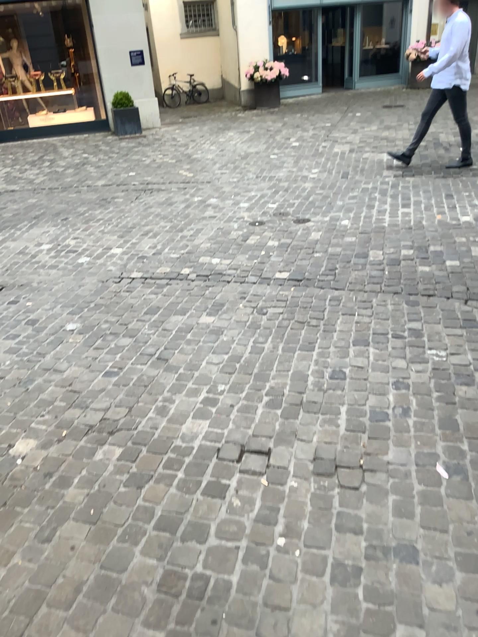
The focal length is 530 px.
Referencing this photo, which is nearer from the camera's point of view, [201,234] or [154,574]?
[154,574]

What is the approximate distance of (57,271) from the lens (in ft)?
14.5

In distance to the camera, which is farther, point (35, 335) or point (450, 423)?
point (35, 335)

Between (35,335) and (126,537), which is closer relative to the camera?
(126,537)

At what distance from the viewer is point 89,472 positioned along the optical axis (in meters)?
2.19

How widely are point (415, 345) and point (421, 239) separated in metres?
1.73

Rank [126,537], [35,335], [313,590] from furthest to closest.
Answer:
[35,335] > [126,537] > [313,590]

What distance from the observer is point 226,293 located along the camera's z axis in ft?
12.4

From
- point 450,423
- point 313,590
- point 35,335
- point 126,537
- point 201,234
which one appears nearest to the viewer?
point 313,590

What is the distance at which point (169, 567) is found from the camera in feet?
5.72

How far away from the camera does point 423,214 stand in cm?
485

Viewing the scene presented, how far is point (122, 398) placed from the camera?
267cm

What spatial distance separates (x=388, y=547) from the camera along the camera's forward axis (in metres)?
1.78

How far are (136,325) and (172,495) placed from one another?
1.53 metres

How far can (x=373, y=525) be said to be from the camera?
1.86 metres

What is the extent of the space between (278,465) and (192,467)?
362mm

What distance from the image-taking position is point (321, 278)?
388 centimetres

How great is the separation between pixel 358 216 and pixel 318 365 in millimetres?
2510

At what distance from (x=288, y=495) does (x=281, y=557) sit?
11.3 inches

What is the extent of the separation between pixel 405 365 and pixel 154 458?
1383 mm

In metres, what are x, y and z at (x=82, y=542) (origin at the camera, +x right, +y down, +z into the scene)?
(-0.55, 0.82, 1.86)

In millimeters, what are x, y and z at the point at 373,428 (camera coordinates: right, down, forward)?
(599, 515, 2328)

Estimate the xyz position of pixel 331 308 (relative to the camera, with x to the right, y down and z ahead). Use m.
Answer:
(0.61, -0.02, 3.44)
